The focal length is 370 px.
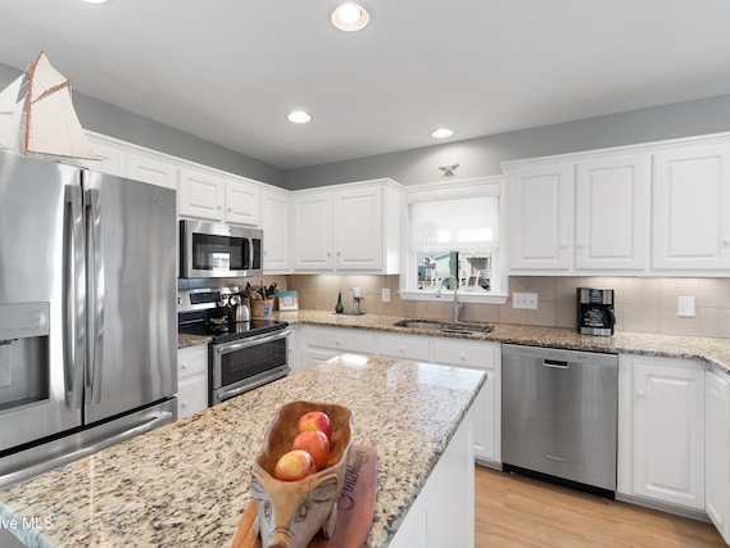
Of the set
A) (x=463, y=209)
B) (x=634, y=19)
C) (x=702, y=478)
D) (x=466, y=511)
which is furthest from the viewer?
(x=463, y=209)

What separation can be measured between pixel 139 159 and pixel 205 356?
137 centimetres

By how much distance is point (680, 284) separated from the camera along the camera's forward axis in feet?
8.80

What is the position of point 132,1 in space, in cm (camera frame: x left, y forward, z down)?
(101, 158, -118)

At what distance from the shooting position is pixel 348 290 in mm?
3923

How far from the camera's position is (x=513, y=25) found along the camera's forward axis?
181cm

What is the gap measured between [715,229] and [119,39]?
349cm

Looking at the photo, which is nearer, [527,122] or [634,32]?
[634,32]

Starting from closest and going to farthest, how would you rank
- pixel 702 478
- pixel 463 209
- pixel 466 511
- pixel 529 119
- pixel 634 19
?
pixel 466 511 → pixel 634 19 → pixel 702 478 → pixel 529 119 → pixel 463 209

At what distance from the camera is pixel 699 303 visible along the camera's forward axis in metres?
2.63

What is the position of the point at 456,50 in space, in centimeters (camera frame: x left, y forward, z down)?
(-47, 200, -117)

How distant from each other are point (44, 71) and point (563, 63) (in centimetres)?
258

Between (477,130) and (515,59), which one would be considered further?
(477,130)

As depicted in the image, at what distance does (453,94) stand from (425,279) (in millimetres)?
1704

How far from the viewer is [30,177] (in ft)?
4.61

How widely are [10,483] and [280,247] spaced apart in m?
2.63

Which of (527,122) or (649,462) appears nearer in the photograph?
(649,462)

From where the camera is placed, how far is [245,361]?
2.71 meters

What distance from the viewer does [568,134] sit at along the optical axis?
2.99 meters

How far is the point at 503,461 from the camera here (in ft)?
8.64

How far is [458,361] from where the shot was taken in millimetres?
2745

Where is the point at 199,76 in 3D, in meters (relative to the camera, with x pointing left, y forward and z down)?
(0.99, 2.19, -1.18)

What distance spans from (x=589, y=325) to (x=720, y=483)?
1014 millimetres
